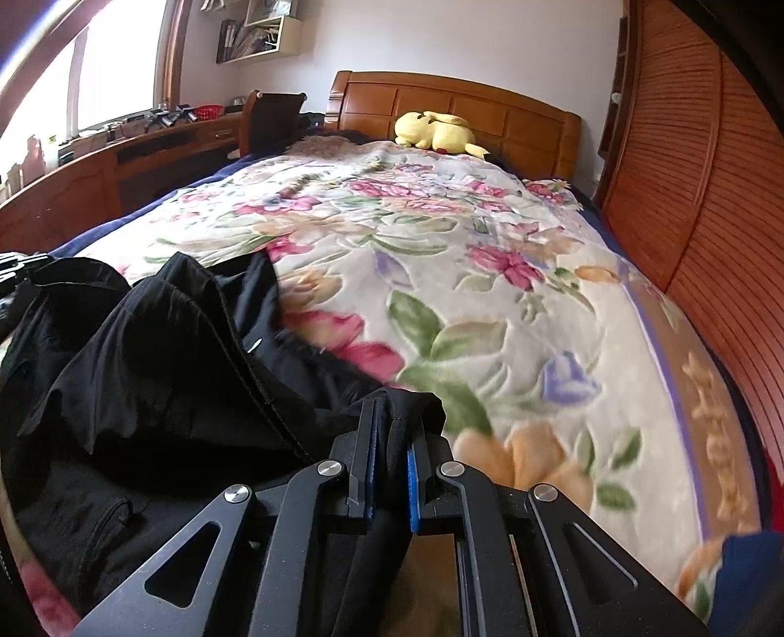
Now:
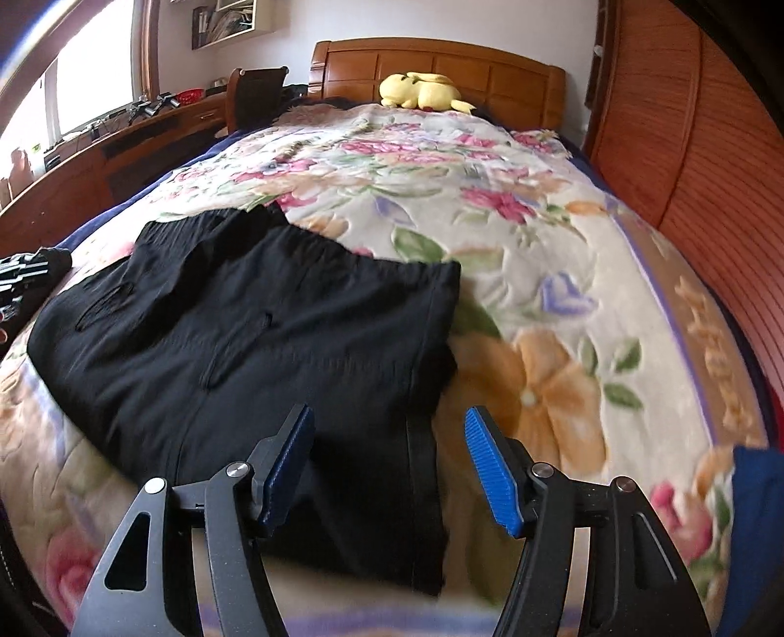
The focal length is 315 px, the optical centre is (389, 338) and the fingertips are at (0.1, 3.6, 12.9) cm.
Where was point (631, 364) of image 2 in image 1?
[630, 458]
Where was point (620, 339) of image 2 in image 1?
[621, 430]
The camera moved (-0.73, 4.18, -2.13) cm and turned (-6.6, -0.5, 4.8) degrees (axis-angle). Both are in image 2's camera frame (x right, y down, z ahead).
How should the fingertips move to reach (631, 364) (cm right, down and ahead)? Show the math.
Same point in image 1: (630, 458)
Lens distortion: too large to triangulate
Estimated depth ≈ 23.3 cm
Right of the camera ≈ 23.3 cm
Down from the camera ≈ 2.5 cm
Offset = (right, down, depth) - fingertips = (23.3, 2.5, 23.3) - (0.1, 3.6, 12.9) = (23.2, -1.1, 10.4) cm
Between the fingers? no
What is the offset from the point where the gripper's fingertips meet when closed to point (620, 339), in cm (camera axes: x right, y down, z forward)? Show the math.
Same point in image 1: (621, 430)
Lens distortion: too large to triangulate
Estimated depth ≈ 25.3 cm
Right of the camera ≈ 23.3 cm
Down from the camera ≈ 0.1 cm
Offset = (right, down, depth) - fingertips = (23.3, 0.1, 25.3) - (0.1, 3.6, 12.9) = (23.2, -3.5, 12.4) cm
Between the fingers? no
